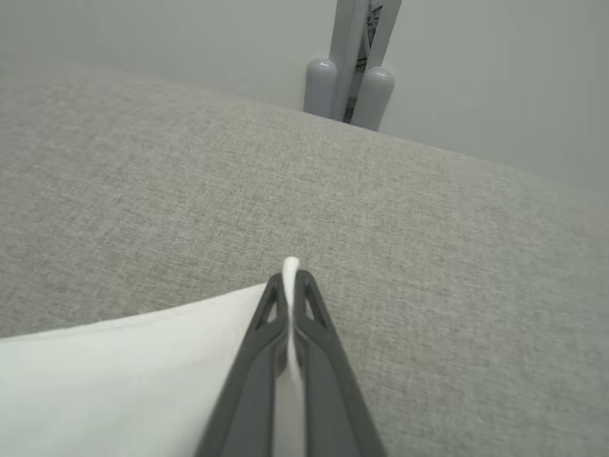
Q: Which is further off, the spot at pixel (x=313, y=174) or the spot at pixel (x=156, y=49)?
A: The spot at pixel (x=156, y=49)
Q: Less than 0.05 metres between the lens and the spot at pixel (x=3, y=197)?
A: Nope
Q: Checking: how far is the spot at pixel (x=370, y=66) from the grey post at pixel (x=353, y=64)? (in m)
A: Roughly 0.022 metres
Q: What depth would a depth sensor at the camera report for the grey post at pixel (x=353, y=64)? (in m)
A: Roughly 0.407 metres
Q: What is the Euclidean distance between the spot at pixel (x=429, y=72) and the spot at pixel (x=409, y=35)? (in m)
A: Roughly 0.051 metres
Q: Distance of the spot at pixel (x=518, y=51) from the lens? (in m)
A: Roughly 0.351 metres
